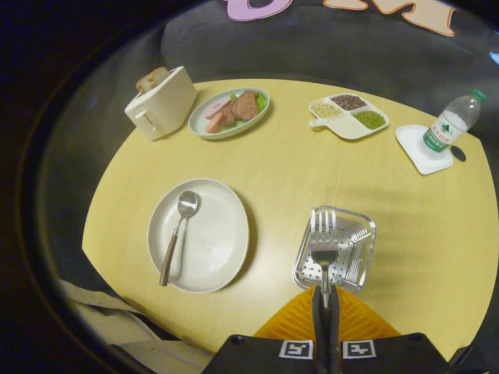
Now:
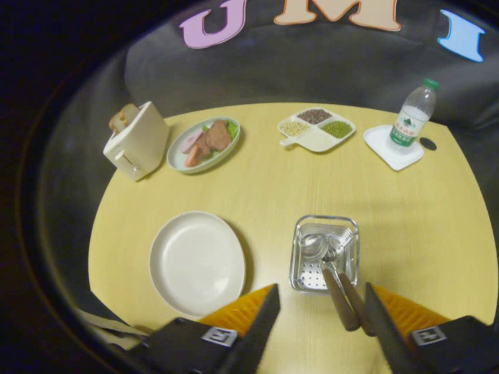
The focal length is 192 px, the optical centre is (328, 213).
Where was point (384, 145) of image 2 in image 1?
[415, 146]
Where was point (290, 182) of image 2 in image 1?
[312, 165]
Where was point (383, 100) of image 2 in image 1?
[422, 100]
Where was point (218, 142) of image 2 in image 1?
[244, 112]
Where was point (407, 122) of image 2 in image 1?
[445, 128]
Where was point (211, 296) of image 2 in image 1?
[207, 269]
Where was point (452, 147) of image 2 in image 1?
[481, 162]
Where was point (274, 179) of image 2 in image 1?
[296, 159]
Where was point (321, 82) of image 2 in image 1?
[363, 70]
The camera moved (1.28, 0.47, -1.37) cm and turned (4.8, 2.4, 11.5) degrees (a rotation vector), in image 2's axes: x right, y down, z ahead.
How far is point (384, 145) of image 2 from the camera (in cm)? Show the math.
Match in image 1: (415, 146)
Lens distortion: too large to triangulate
Estimated depth ≈ 42.9 cm
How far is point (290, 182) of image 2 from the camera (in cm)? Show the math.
Match in image 1: (312, 165)
Lens distortion: too large to triangulate
Estimated depth ≈ 37.2 cm
